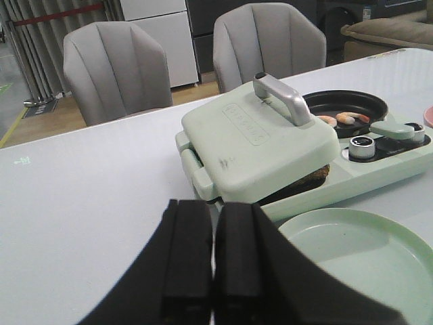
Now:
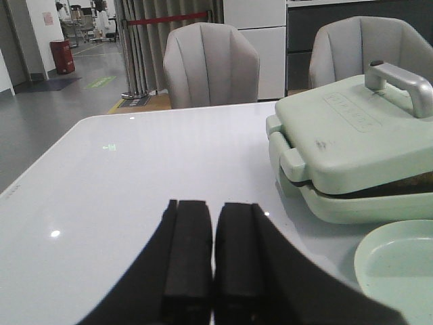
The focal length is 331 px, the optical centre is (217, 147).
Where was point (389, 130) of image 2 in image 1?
[276, 141]
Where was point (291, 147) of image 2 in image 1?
[201, 164]
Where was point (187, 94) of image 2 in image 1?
[97, 99]
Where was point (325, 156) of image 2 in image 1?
[227, 175]
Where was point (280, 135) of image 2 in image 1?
[190, 152]
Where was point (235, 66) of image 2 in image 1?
[142, 63]
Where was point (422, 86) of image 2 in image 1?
[296, 99]
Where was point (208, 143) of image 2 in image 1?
[125, 162]
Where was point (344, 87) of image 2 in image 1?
[239, 96]
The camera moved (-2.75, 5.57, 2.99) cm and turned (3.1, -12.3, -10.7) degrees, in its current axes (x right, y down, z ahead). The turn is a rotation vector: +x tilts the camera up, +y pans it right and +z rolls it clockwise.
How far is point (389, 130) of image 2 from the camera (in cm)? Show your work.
Match in image 1: (276, 141)
Lens distortion: small
Corrected for the turn = (276, 141) rotated by (-3.1, 12.3, 10.7) degrees = (352, 178)
Disparity in y = 178 − 130 = 48 px
Pixels from centre = 178 − 147 = 31 px
Depth = (focal length × move down − pixels from centre × move ahead) ÷ disparity = (331 × 5.57 − 31 × 2.99) ÷ 48 = (1843.67 − 92.69) ÷ 48 = 1750.98 ÷ 48 = 36.5 cm
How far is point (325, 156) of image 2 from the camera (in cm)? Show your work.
Match in image 1: (227, 175)
Lens distortion: small
Corrected for the turn = (227, 175) rotated by (-3.1, 12.3, 10.7) degrees = (292, 202)
Disparity in y = 202 − 156 = 46 px
Pixels from centre = 202 − 147 = 55 px
Depth = (focal length × move down − pixels from centre × move ahead) ÷ disparity = (331 × 5.57 − 55 × 2.99) ÷ 46 = (1843.67 − 164.45) ÷ 46 = 1679.22 ÷ 46 = 36.5 cm
